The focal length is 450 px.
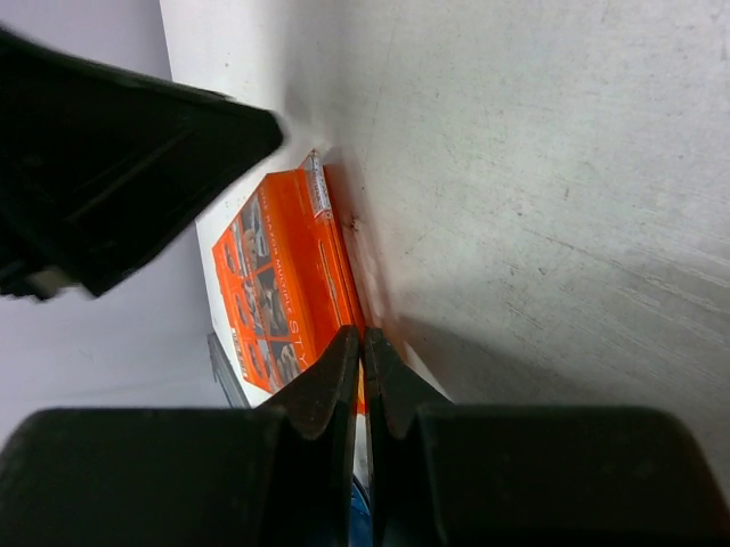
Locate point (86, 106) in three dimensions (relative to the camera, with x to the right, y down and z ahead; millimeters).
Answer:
(-77, -46, 124)

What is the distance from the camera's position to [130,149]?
0.134 m

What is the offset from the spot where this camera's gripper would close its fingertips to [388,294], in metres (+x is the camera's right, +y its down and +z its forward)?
(0.012, -0.011, 0.006)

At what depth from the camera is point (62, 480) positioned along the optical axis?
0.031 m

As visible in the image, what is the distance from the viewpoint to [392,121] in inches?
5.12

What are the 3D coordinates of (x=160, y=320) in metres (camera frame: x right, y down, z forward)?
(-0.281, 0.068, 0.621)

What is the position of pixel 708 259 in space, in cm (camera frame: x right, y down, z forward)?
(5.1, -0.2, 6.6)

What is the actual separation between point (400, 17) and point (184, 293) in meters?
0.576

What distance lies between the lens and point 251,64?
230 millimetres

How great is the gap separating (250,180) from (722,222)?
253 millimetres

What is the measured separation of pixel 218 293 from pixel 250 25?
1.101 ft

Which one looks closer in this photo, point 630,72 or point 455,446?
point 455,446

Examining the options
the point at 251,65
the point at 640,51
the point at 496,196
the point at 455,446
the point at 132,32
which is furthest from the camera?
the point at 132,32

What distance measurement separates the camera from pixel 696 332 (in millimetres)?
69

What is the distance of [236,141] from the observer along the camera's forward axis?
15.4 cm

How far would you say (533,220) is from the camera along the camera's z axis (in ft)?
0.305

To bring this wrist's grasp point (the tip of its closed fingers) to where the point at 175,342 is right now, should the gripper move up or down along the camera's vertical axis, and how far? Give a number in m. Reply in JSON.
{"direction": "down", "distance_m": 0.083}

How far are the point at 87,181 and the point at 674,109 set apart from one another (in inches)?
5.53

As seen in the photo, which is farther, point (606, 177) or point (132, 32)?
point (132, 32)

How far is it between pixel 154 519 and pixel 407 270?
0.116 metres

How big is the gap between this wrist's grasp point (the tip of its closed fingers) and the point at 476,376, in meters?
0.045

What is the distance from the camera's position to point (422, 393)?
8.7 cm

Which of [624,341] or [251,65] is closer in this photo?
[624,341]

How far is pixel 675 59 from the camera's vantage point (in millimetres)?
64

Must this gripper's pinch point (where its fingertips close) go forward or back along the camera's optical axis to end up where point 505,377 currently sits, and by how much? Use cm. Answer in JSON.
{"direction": "back", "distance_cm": 3.8}

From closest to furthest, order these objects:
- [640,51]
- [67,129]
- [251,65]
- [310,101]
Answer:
[640,51] → [67,129] → [310,101] → [251,65]

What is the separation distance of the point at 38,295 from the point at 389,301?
107 mm
